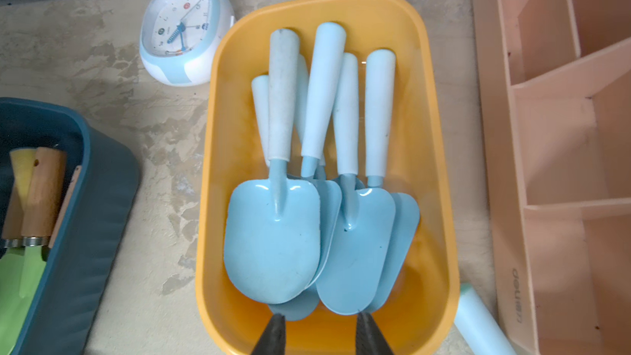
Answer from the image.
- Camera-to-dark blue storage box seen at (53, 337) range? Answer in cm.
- 21.0 cm
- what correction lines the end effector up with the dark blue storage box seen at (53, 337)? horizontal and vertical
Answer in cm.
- 21.9 cm left; 10.7 cm down
